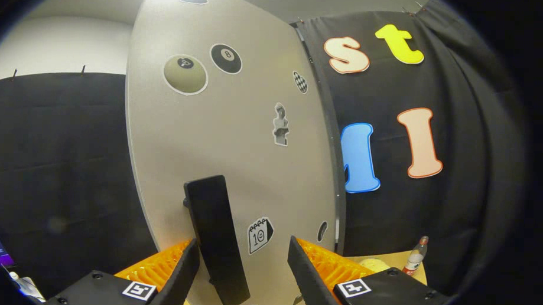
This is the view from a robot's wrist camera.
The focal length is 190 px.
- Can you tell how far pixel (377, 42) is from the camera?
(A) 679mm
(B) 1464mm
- A
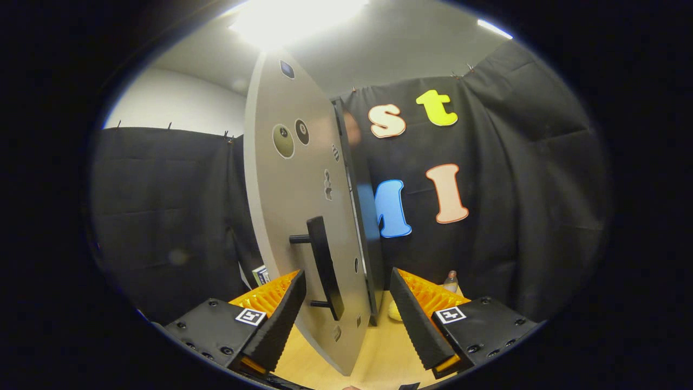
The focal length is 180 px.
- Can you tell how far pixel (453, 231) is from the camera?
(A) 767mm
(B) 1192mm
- A
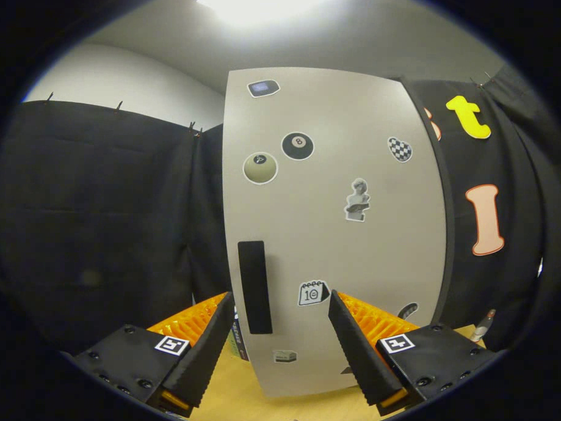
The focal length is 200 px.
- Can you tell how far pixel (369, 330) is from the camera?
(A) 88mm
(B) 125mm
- A
